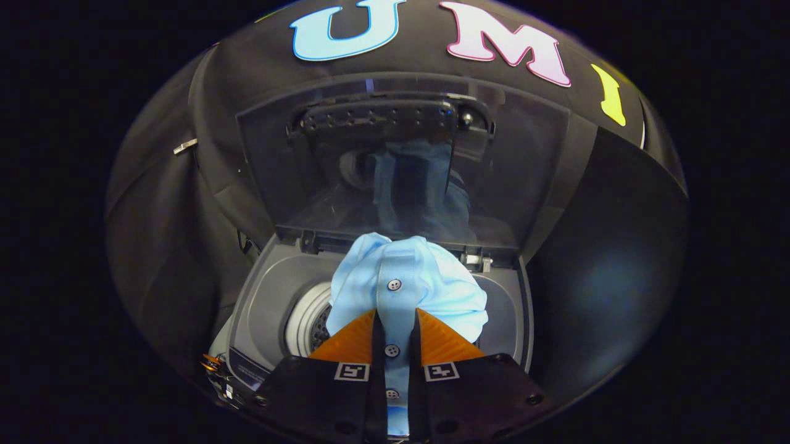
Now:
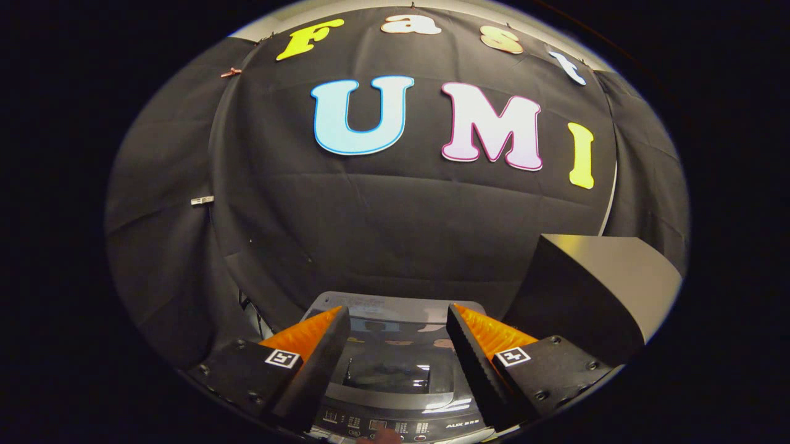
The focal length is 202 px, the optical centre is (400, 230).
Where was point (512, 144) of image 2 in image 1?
[533, 57]
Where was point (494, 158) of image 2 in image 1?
[513, 63]
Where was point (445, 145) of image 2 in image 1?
[451, 44]
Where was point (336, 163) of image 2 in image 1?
[319, 70]
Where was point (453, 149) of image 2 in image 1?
[461, 48]
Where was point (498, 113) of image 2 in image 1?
[512, 31]
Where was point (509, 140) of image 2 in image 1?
[529, 53]
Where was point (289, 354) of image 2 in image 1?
on the gripper
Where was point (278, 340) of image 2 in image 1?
on the gripper
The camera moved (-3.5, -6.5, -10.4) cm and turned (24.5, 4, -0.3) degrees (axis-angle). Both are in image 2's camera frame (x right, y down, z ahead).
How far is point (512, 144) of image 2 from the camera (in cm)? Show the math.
In image 1: (533, 57)
Lens distortion: too large to triangulate
Depth by eye ≈ 51.5 cm
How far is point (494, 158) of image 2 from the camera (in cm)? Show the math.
In image 1: (513, 63)
Lens distortion: too large to triangulate
Depth by eye ≈ 53.8 cm
